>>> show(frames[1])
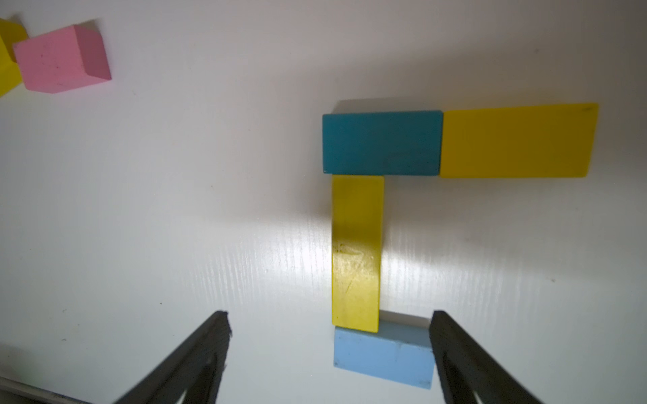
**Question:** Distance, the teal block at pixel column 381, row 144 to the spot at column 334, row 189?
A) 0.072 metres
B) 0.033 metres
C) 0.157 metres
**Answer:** B

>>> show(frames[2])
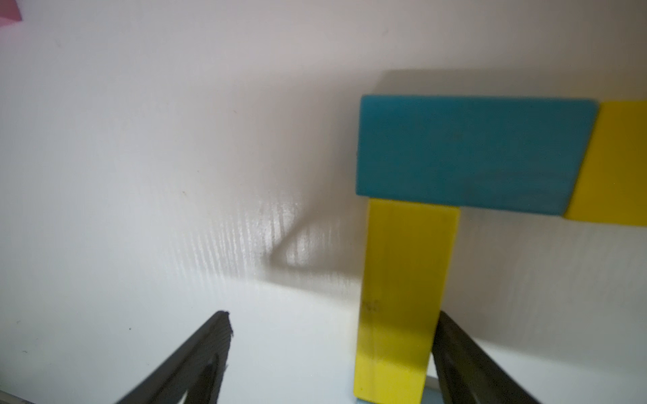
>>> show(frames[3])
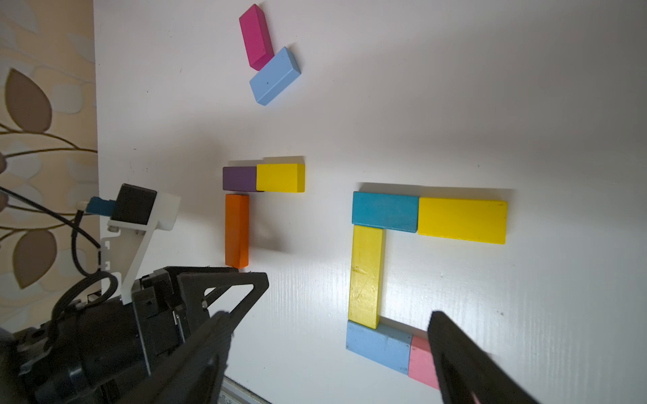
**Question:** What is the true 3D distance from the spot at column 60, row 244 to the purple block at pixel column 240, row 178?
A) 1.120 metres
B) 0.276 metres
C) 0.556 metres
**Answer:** C

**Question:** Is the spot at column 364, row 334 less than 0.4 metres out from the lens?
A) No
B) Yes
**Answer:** B

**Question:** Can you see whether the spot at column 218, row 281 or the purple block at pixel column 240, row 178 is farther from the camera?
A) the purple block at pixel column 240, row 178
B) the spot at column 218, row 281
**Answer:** A

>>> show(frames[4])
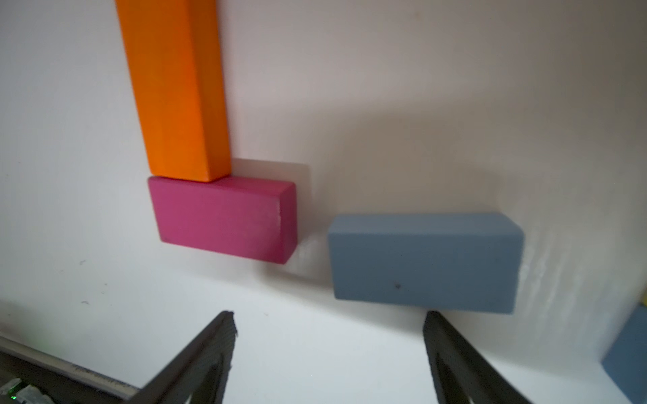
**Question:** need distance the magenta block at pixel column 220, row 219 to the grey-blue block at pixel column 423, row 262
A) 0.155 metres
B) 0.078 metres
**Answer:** B

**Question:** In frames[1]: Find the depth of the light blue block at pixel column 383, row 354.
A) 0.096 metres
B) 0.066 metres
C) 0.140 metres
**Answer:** C

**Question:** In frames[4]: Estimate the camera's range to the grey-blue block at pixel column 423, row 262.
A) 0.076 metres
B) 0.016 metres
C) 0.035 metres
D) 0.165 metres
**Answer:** A

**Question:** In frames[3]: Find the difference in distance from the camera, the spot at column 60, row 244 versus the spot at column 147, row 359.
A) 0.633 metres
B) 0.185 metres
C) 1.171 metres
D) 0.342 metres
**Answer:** D

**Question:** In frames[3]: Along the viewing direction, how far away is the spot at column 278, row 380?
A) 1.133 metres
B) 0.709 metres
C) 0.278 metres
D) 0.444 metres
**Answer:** C

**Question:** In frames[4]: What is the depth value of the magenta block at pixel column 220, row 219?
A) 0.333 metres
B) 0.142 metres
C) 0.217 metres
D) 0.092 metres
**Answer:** D

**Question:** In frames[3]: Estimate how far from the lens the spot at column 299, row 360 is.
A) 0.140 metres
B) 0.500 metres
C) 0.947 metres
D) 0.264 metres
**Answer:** D

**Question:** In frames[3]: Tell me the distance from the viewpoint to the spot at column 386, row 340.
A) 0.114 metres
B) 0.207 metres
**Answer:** B

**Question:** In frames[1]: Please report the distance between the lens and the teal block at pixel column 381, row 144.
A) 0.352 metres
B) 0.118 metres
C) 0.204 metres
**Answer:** B

